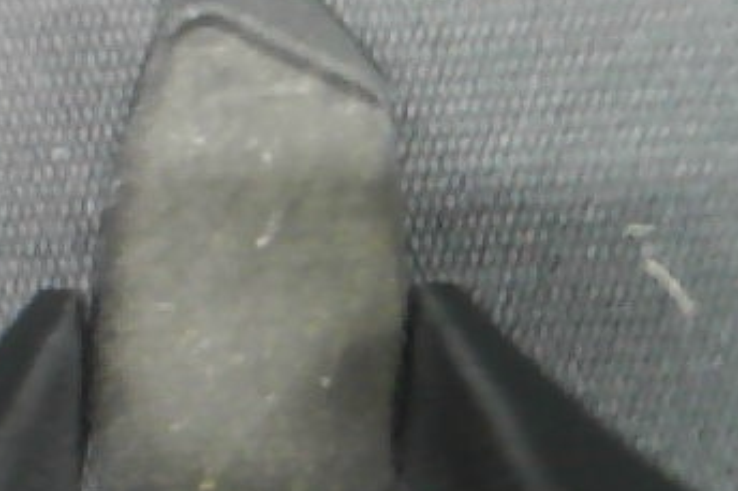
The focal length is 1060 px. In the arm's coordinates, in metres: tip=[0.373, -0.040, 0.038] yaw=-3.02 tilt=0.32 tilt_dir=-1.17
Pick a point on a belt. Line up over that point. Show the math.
Belt: at (258, 292)
Where the gripper would land: (252, 356)
Gap right in the image ≈ 0.001 m
Gap up in the image ≈ 0.009 m
Image right, in the arm's axes = (cos(yaw), sin(yaw)) = (cos(-3.02), sin(-3.02)) = (-0.993, -0.121)
Image up, in the arm's axes = (-sin(yaw), cos(yaw)) = (0.121, -0.993)
Move = gap right · image right + gap up · image up = 0.001 · (-0.993, -0.121) + 0.009 · (0.121, -0.993) = (0.000, -0.009) m
Goal = tip + move = (0.373, -0.040) + (0.000, -0.009) = (0.373, -0.049) m
Length of the move = √(0.000² + (-0.009)²) = 0.009 m
Lined up to begin with (within 0.02 m)? 0.009 < 0.02, so yes
